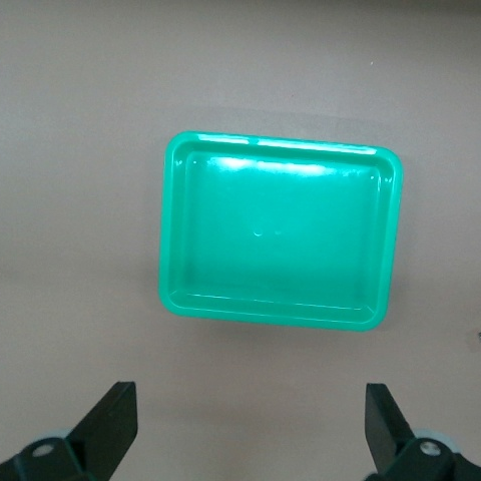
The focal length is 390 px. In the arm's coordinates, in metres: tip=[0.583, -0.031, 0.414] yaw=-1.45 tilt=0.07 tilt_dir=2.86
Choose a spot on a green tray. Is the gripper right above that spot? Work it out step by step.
Green tray: at (279, 225)
Where the gripper would land: (277, 245)
Offset right in the image: about 0.003 m
Offset up in the image: about 0.029 m
Image right, in the arm's axes = (cos(yaw), sin(yaw)) = (cos(-1.45), sin(-1.45)) = (0.121, -0.993)
Image up, in the arm's axes = (-sin(yaw), cos(yaw)) = (0.993, 0.121)
Move = offset right * image right + offset up * image up = 0.003 * (0.121, -0.993) + 0.029 * (0.993, 0.121) = (0.029, 0.001) m
Target = tip + move = (0.583, -0.031) + (0.029, 0.001) = (0.612, -0.030) m
Distance to move = sqrt(0.029^2 + 0.001^2) = 0.029 m
Lined up (within 0.02 m)? 0.029 >= 0.02, so no
